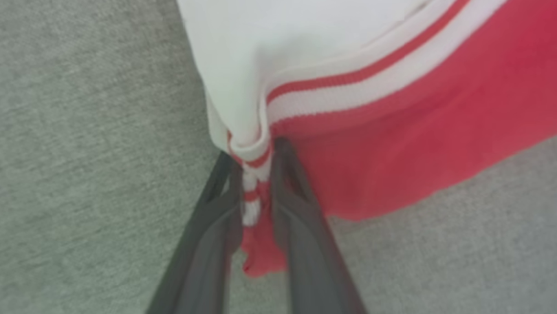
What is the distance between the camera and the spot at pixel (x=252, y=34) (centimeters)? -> ~8.7 cm
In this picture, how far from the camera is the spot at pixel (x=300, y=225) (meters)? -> ~0.073 m
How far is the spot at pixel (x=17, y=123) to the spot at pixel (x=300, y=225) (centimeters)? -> ~8.3 cm
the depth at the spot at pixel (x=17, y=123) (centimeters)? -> ~9.0 cm
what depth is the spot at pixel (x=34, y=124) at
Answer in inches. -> ~3.6 in
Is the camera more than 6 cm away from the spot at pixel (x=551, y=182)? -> yes
